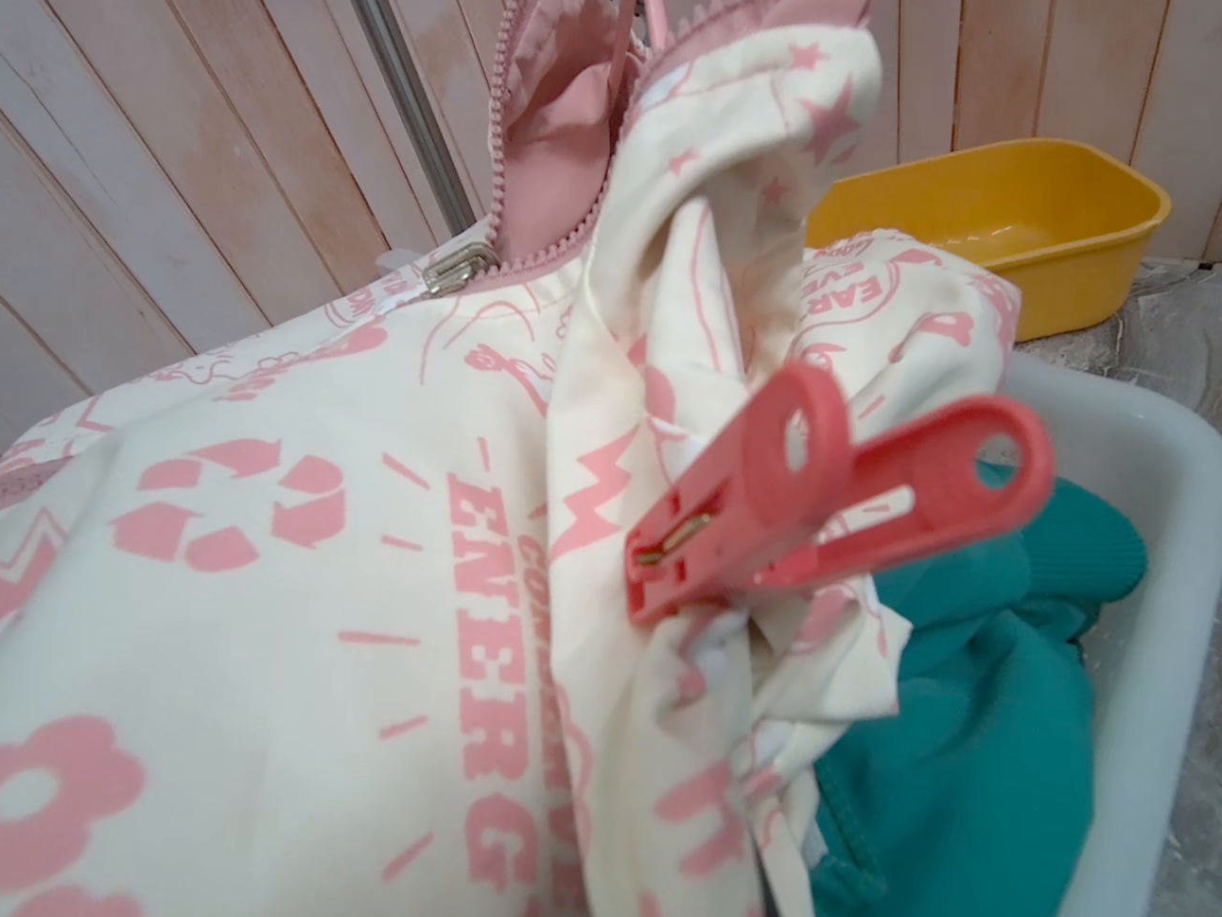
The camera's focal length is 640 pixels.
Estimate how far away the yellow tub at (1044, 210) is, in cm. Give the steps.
Physical size ≈ 18.3 cm
Edge pixels: (889, 169), (1133, 277)
Size in pixels = √((1133 − 889)² + (277 − 169)²) = 267 px
Depth = focal length × physical size ÷ size in pixels = 640 × 18.3 ÷ 267 = 43.9 cm
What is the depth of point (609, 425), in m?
0.103
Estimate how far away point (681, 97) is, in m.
0.111
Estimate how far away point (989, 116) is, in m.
0.531
